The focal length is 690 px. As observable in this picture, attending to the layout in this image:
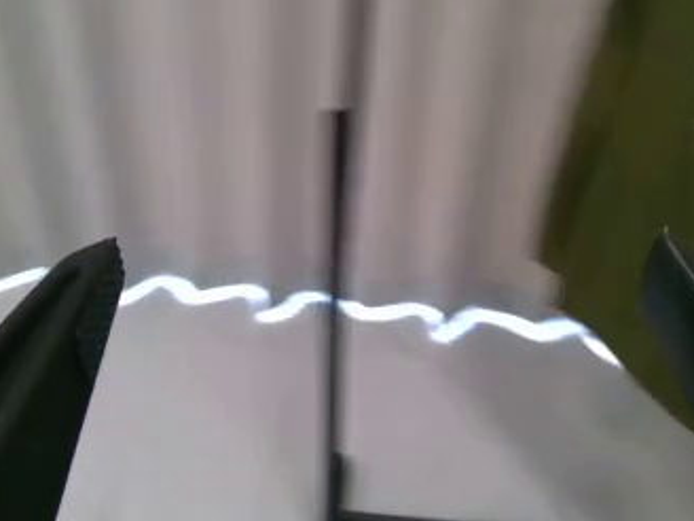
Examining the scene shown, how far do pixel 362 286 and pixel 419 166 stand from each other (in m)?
0.341

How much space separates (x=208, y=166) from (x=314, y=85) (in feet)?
1.015

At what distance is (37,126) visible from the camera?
1492mm

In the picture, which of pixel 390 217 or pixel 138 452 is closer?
pixel 138 452

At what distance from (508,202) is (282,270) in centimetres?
55.3

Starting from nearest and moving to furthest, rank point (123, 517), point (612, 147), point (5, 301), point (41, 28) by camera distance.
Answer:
point (612, 147) < point (123, 517) < point (41, 28) < point (5, 301)

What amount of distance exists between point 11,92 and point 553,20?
43.88 inches

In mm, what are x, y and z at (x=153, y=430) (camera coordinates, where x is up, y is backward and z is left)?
(-337, -1331, 383)

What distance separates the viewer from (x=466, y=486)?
125.3 centimetres

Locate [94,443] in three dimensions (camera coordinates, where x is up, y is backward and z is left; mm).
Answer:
(-351, -1285, 484)

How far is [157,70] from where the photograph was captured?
143.3 cm

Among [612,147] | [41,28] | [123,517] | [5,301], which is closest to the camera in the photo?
[612,147]

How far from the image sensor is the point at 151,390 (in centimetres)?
141.8

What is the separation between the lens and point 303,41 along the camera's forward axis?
4.534 ft

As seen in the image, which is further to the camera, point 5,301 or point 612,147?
point 5,301

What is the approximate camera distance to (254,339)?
61.50 inches

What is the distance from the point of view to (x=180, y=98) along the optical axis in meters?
1.464

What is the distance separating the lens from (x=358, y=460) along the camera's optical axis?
1.294 meters

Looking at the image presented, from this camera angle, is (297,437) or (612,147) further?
(297,437)

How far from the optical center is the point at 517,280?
162.8 cm

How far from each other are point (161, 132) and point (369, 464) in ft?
2.743

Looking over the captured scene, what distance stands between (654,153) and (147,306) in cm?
122.8

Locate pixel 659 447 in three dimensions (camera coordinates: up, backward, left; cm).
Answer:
(-36.6, -134.0, -60.6)
